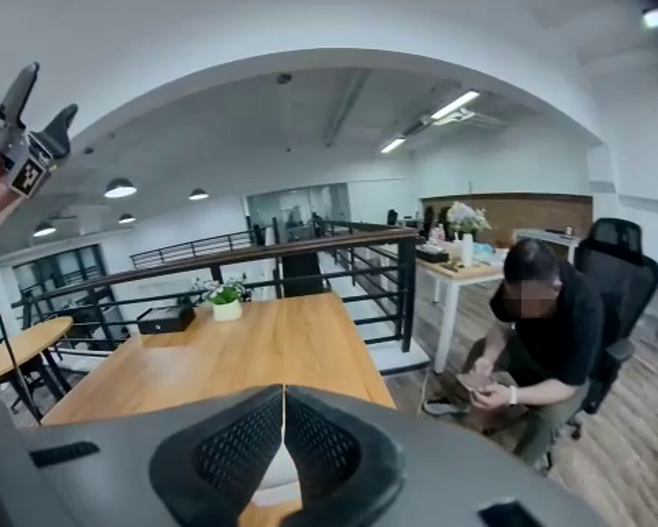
> Distance from camera: which is greater, point [219, 187] or point [433, 342]?
Given point [219, 187] and point [433, 342], the farther one from the lens is point [219, 187].
> At what distance from the camera does point [432, 324] appear?
The z-distance from the camera to point [432, 324] is 2.11 m.
> Report the depth value at point [243, 306].
Point [243, 306] has a depth from the camera of 0.95 m.
> Is point [141, 326] located more distant from the camera compared to point [448, 305]?
No
> Point [408, 273] is how far from the camera?
From where the picture was taken, point [408, 273] is about 1.39 m away.
> Checking: how far is point [433, 342] from point [243, 306]?
The real-world distance between point [433, 342] and point [243, 306] is approximately 1.72 m.
